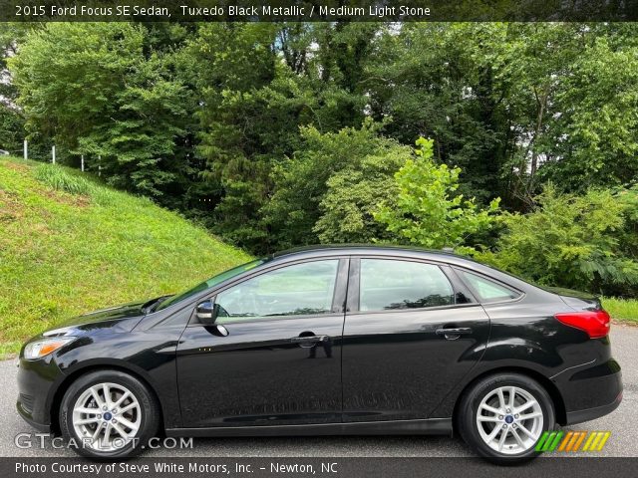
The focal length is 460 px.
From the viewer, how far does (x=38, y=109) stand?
1970 cm

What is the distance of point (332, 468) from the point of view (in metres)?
3.12

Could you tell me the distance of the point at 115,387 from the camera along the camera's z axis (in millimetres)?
3230

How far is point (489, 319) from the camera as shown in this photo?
324cm

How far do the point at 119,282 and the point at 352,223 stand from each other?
23.0 feet

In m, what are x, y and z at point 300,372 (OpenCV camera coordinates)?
(-0.13, 0.93, 3.17)

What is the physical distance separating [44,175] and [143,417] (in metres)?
13.8

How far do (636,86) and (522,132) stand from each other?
7.94 meters

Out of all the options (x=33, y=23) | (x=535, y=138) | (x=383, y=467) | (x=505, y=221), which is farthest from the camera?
(x=33, y=23)

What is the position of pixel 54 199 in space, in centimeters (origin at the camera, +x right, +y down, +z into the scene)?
(-753, -112, 1303)

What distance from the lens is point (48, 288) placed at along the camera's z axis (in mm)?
8375

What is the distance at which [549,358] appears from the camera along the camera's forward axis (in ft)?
10.5

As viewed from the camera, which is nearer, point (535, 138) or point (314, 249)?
point (314, 249)

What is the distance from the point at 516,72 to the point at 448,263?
15359mm

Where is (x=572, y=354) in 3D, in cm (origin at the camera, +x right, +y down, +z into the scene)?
(179, 81, 322)

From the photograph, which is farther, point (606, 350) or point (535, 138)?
point (535, 138)

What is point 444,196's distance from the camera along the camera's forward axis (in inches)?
357

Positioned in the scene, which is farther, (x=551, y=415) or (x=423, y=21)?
(x=423, y=21)

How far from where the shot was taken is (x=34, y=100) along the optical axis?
19.6 meters

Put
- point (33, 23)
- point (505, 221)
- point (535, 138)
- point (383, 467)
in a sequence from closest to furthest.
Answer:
point (383, 467)
point (505, 221)
point (535, 138)
point (33, 23)

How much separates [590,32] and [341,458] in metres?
17.0

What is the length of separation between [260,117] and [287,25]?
4271 millimetres

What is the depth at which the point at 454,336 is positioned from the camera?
3.20 m
